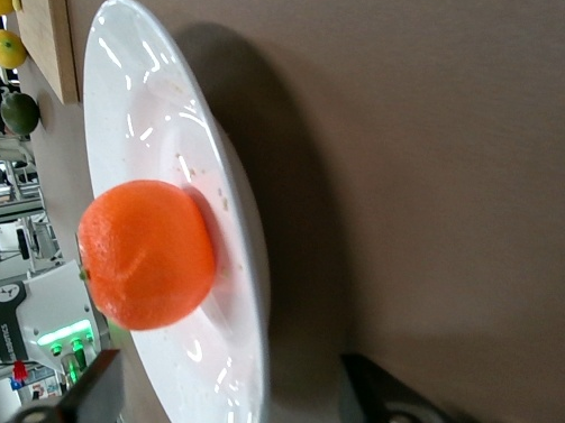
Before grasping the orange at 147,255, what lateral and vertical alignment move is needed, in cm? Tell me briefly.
Translate 3.7 centimeters to the left and 3.8 centimeters up.
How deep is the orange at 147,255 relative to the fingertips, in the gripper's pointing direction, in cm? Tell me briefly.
Roughly 2.3 centimeters ahead of the tips.
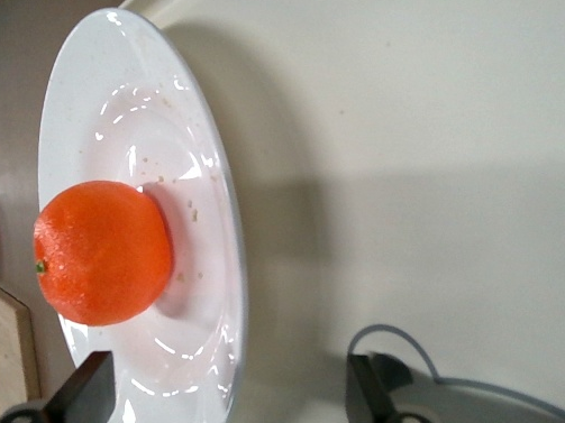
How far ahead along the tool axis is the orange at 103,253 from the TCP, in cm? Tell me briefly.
3.4 centimeters or so.
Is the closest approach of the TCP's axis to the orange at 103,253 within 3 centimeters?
No
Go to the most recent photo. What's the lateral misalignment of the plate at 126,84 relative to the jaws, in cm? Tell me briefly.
Roughly 5.7 centimeters to the left.
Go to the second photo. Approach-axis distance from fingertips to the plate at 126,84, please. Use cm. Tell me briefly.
Around 7.0 centimeters to go.
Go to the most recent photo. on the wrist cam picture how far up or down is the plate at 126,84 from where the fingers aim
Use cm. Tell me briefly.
11.6 centimeters up relative to the gripper axis.
